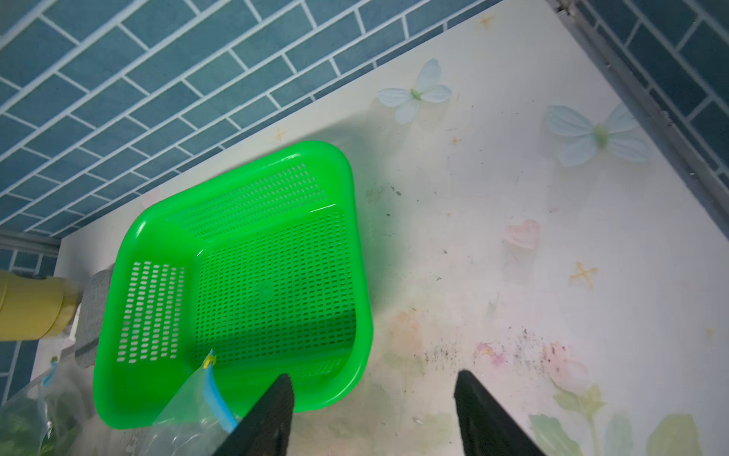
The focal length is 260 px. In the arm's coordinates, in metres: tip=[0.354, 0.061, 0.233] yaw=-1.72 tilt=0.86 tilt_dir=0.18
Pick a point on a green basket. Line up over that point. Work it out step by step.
Green basket: at (239, 269)
Where the gripper would land: (437, 350)
Error right in the picture ~ -0.303 m
Error up in the picture ~ 0.103 m
Picture right, in the arm's axes = (cos(yaw), sin(yaw)) = (cos(-1.72), sin(-1.72)) = (-0.149, -0.989)
Picture up, in the arm's axes = (-sin(yaw), cos(yaw)) = (0.989, -0.149)
Move = error right * picture right + error up * picture up = -0.303 * (-0.149, -0.989) + 0.103 * (0.989, -0.149) = (0.147, 0.284) m
Target = tip + move = (0.354, 0.061) + (0.147, 0.284) = (0.501, 0.345) m
Length of the move = sqrt(0.147**2 + 0.284**2) = 0.320 m
Already lined up (within 0.02 m)? 0.320 >= 0.02, so no
